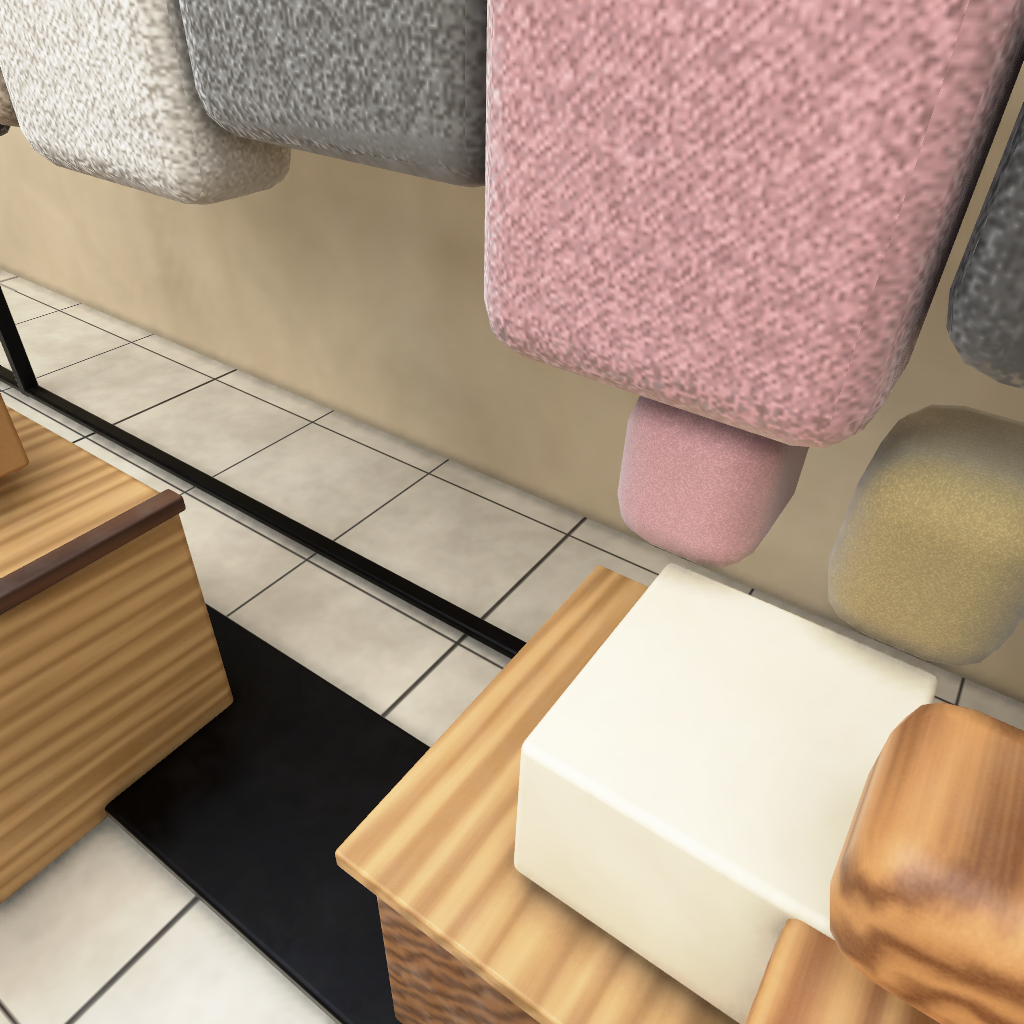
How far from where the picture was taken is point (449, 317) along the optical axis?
82.82 inches

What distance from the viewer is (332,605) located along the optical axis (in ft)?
6.123

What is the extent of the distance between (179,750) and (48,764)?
265 millimetres

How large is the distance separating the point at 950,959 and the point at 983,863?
0.055 m

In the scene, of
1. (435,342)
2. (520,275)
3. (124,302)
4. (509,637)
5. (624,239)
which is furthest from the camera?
(124,302)

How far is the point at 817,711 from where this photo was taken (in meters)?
0.721

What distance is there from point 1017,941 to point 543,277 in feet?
1.998

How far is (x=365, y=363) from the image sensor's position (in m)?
2.400

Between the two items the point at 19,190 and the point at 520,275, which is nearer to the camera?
the point at 520,275

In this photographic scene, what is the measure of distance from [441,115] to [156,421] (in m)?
2.084

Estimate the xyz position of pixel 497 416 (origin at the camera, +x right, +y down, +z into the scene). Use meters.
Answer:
(-0.042, -0.274, 2.184)

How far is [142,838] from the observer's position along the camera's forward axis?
1.339 meters

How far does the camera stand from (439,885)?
81.3 cm

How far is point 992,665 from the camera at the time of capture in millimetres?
1691

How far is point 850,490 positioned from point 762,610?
988mm

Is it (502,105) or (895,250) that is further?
(502,105)

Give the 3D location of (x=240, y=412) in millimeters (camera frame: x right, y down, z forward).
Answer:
(-922, -338, 2584)

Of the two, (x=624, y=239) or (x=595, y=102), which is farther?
(x=624, y=239)

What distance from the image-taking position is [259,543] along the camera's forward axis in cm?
204.3

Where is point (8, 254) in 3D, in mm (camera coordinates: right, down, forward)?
(-2269, -1161, 3429)

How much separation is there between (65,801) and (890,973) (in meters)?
1.325

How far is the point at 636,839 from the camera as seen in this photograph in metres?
0.646

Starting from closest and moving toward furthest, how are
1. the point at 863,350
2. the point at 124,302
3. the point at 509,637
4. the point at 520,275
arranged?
the point at 863,350 < the point at 520,275 < the point at 509,637 < the point at 124,302
